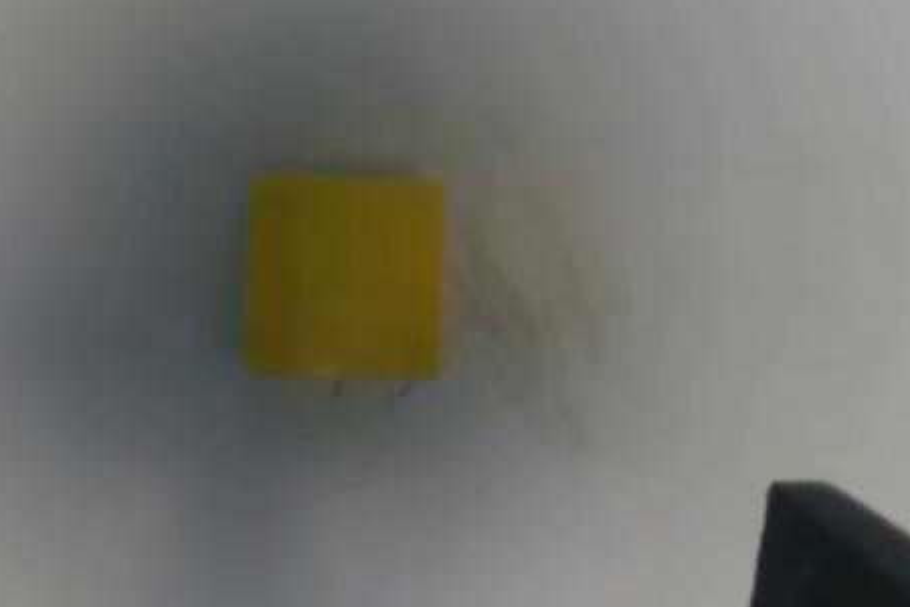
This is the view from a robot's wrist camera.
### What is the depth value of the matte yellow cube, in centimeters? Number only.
25.2

